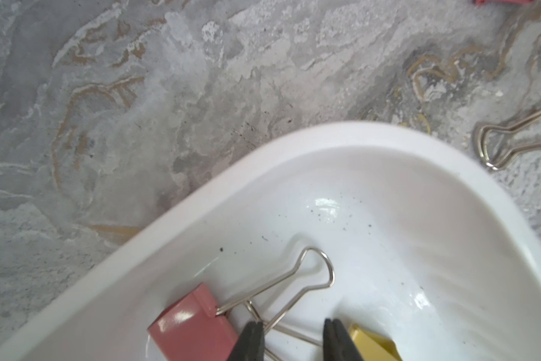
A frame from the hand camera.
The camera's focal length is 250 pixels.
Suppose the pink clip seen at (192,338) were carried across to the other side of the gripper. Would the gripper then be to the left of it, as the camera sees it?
yes
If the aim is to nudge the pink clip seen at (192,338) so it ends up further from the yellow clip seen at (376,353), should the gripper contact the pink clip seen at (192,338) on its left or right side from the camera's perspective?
right
